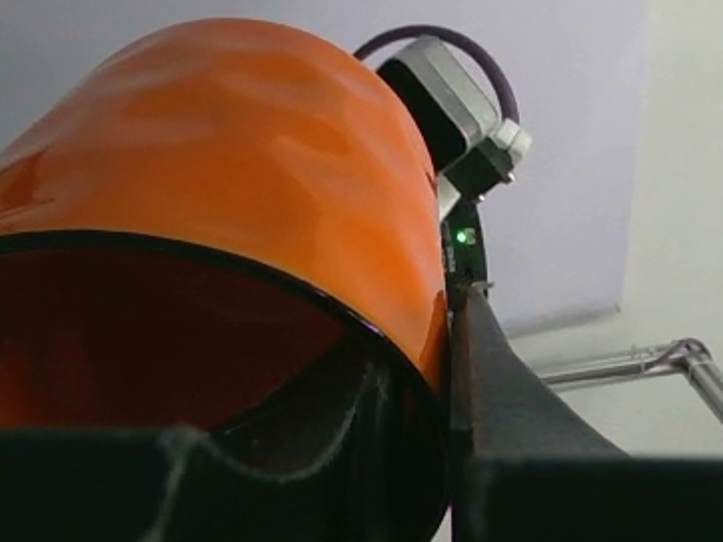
Give me the depth of the point at x=372, y=113. A rough figure will do.
=> 14 centimeters
Measure the point at x=484, y=211 to the point at x=24, y=299, straight line. A rough figure will do.
=> 86 centimeters
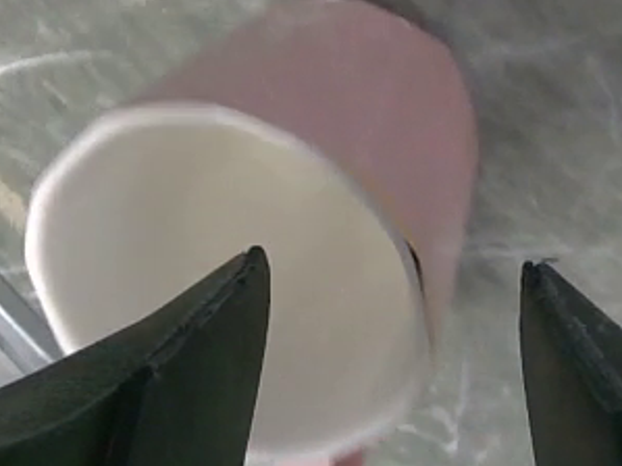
Give me the depth of the point at x=59, y=38. A rough figure will do.
=> 28 centimeters
Measure the point at x=59, y=38 to the point at x=521, y=238, straight line. A rough figure will do.
=> 17 centimeters
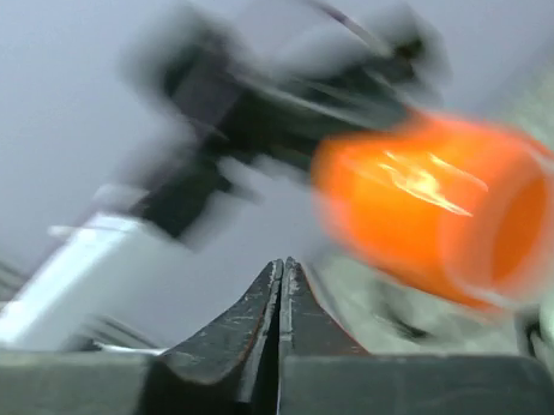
Give me the depth of the point at x=396, y=347. A rough figure will do.
=> 64 centimeters
Measure the point at x=274, y=107 to the point at x=299, y=408, straight line. A rough figure will do.
=> 31 centimeters
